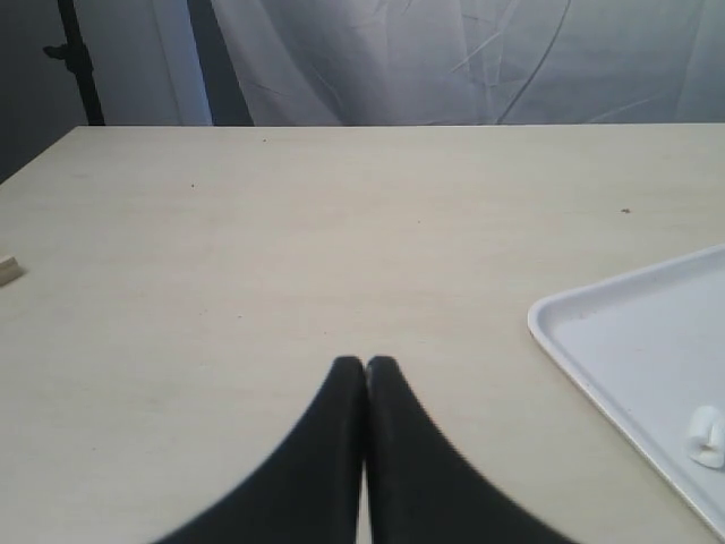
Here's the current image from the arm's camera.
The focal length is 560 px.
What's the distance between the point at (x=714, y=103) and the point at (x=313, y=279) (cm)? About 59.7 cm.
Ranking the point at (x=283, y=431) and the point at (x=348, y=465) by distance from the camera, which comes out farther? The point at (x=283, y=431) is farther.
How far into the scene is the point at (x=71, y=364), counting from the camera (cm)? Its depth is about 36.4 cm.
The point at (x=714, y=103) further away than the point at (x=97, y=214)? Yep.
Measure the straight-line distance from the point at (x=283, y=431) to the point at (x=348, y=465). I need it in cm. Roughly 25.2 cm.
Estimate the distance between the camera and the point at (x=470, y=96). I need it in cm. It's roughly 73.7 cm from the lens.
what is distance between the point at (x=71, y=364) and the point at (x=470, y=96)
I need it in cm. 56.9 cm
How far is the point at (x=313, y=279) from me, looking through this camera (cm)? The depth is 42.8 cm.
